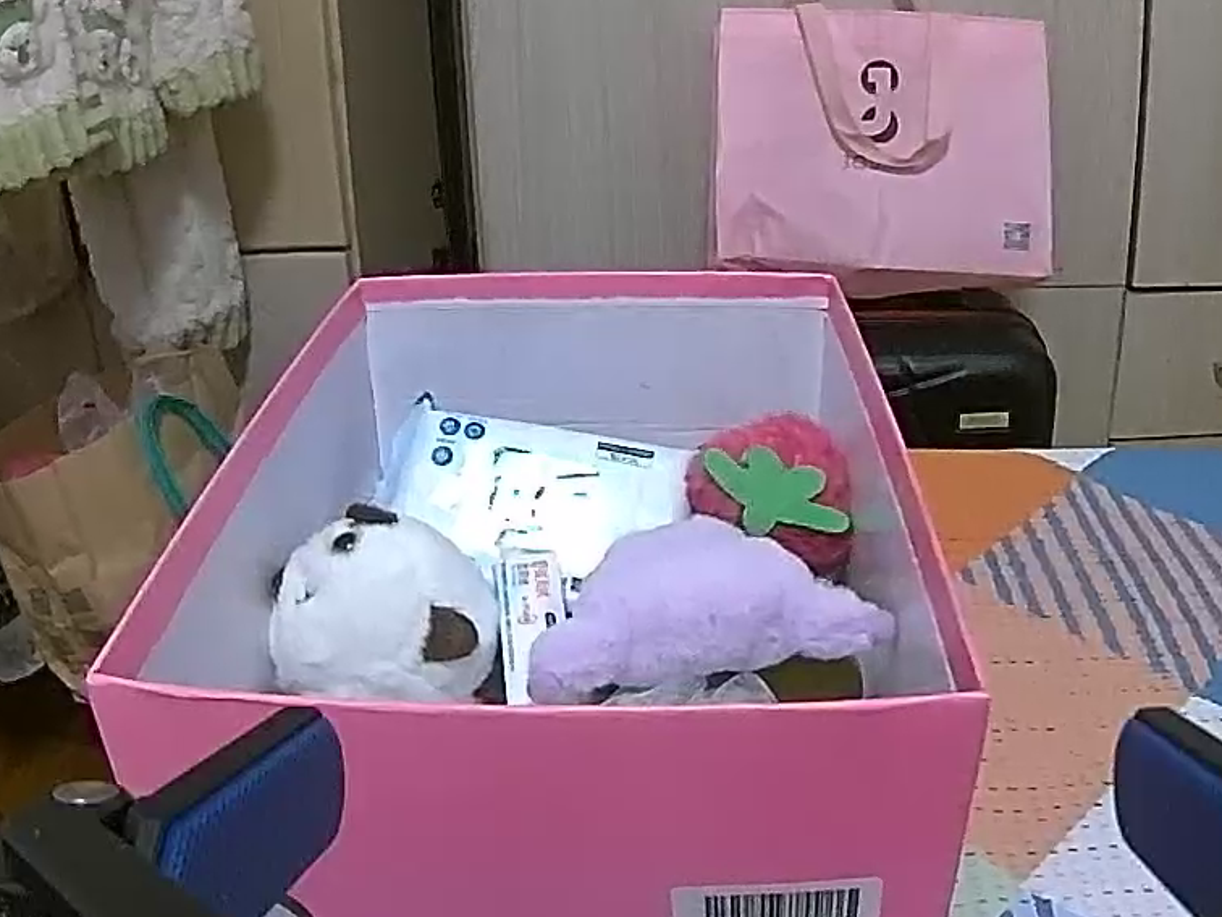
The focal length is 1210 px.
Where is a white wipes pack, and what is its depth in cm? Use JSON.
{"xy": [526, 484], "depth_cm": 43.6}
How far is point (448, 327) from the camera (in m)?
0.490
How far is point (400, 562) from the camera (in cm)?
35.2
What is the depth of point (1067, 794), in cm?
36.2
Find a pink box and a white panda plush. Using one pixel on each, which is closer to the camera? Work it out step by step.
Pink box: at (542, 832), depth: about 25.1 cm
White panda plush: at (380, 613), depth: about 34.6 cm
Compare the depths: 25.1 < 34.6
Closer to the camera: pink box
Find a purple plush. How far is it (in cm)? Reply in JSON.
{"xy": [703, 613], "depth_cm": 33.7}
